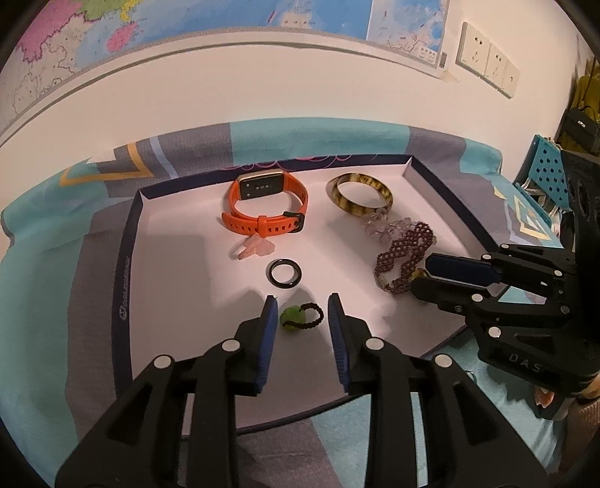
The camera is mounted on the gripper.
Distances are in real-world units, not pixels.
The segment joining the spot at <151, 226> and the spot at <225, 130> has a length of 0.129 meters.
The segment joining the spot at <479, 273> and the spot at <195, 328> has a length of 0.189 meters.
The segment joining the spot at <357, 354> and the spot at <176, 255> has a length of 0.143 meters.
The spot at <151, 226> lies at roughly 0.169 meters from the camera.
